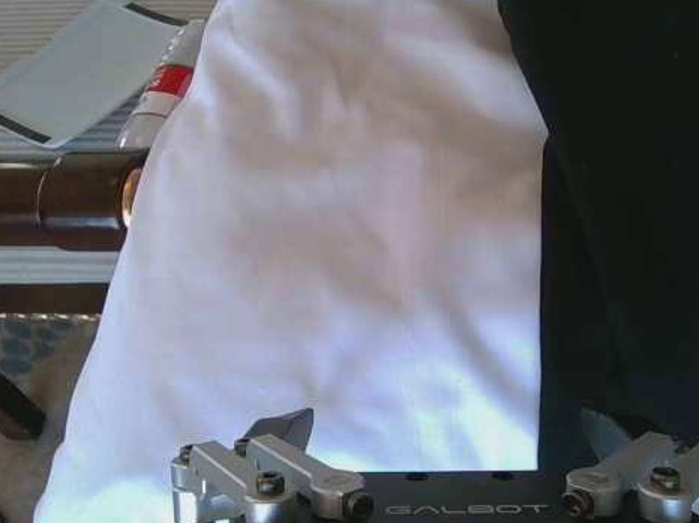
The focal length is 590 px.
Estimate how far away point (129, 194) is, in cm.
31.3
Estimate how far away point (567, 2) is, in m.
0.29
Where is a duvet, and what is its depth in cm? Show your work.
Position in the image: (338, 216)
Endpoints: (114, 276), (539, 284)
Size in pixels = sqrt((539 - 114)**2 + (284 - 276)**2) = 425 px
Physical size ~ 19.4 cm
Distance from the camera = focal length * physical size / size in pixels = 590 * 19.4 / 425 = 26.9 cm
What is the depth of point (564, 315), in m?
0.23
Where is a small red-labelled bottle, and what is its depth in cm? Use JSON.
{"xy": [162, 84], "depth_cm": 47.7}
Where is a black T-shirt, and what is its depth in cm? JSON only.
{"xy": [683, 186], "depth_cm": 24.9}
